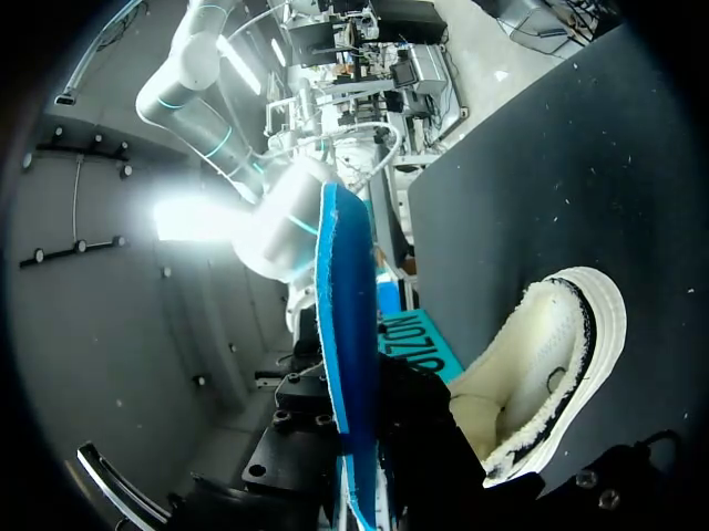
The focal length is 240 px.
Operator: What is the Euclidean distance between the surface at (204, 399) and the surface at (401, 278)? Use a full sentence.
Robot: From the surface at (204, 399) to the surface at (401, 278) it is 324.5 cm.
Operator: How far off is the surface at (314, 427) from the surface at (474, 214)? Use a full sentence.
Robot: In the real scene, the surface at (474, 214) and the surface at (314, 427) are separated by 28.7 cm, point to point.
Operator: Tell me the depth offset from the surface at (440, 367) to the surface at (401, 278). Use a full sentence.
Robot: The surface at (401, 278) is farther from the camera than the surface at (440, 367) by 98.9 cm.
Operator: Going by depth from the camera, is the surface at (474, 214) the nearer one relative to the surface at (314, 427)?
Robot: No.
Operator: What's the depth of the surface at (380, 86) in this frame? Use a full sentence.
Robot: Relative to the camera, the surface at (380, 86) sits at a depth of 154.8 cm.
